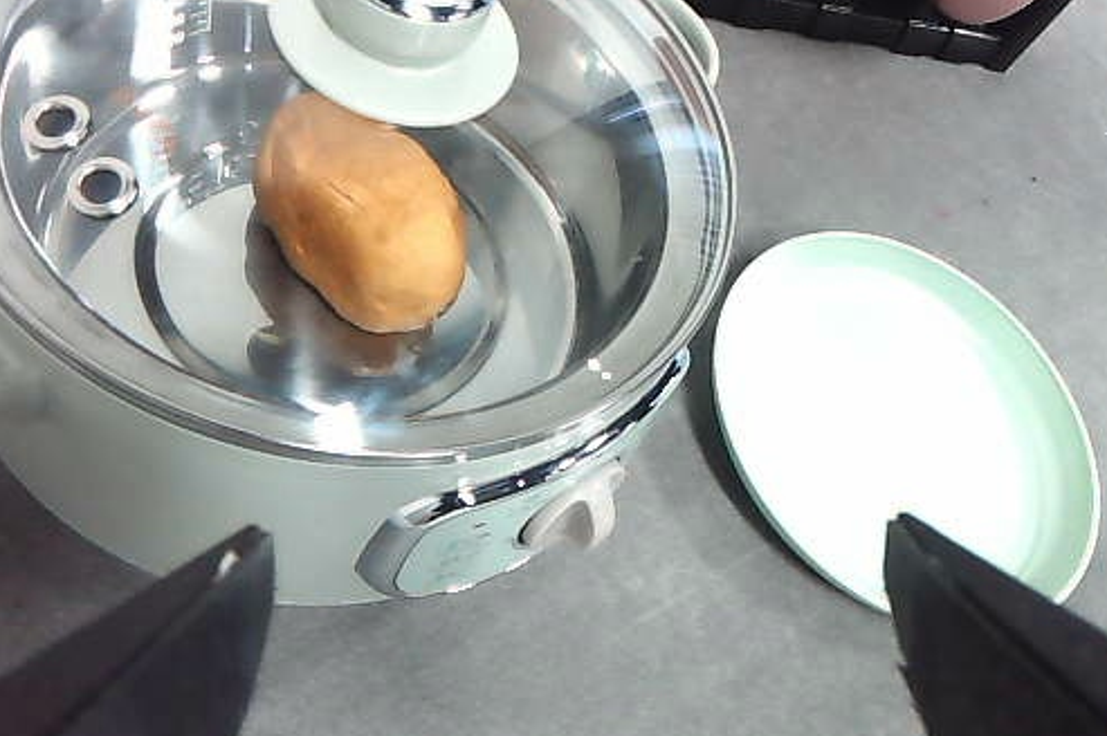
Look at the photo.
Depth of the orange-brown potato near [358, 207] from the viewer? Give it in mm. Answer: 339 millimeters.
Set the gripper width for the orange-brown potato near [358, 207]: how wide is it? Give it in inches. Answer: It measures about 3.4 inches.
